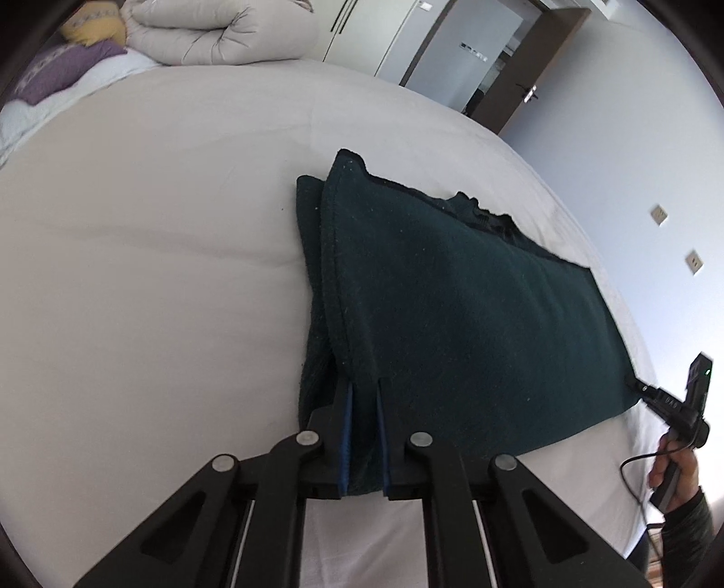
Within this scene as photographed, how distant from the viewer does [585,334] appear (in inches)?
9.22

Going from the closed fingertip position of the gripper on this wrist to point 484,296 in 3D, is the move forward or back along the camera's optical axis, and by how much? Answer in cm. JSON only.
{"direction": "forward", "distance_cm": 5.6}

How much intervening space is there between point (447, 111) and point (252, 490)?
1.238 meters

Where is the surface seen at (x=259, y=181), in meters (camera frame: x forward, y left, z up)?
(0.197, 0.083, 0.105)

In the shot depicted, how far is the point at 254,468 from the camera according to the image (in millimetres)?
67

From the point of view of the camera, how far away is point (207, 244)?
0.480 ft

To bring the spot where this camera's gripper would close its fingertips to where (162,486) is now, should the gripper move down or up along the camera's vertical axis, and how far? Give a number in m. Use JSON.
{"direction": "down", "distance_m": 0.035}

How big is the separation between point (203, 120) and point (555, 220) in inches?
28.17

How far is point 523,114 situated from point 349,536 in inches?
101.35

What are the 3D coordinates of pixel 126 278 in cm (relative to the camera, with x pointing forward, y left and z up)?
(11.3, 13.0, 1.9)

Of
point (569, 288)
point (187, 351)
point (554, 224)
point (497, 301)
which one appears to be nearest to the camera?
point (187, 351)

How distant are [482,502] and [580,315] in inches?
11.50

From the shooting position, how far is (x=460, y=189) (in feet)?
1.149

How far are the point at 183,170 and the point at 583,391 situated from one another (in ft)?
1.309

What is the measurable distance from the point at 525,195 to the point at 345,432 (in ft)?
2.138

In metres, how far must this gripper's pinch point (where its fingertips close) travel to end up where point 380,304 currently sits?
0.045

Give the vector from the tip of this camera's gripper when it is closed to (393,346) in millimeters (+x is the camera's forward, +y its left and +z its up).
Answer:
(9, -16, 18)

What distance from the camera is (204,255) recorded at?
0.466 ft

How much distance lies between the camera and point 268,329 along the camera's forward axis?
0.442 ft

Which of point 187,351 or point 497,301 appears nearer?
point 187,351

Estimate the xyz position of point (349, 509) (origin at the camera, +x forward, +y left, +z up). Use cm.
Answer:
(10.1, 0.6, -8.7)

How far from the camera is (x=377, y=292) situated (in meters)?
0.153

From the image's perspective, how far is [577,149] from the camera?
46.37 inches

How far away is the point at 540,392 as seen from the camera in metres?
0.165

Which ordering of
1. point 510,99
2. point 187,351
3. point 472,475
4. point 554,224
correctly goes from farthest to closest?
point 510,99 → point 554,224 → point 187,351 → point 472,475

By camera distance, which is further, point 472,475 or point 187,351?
point 187,351
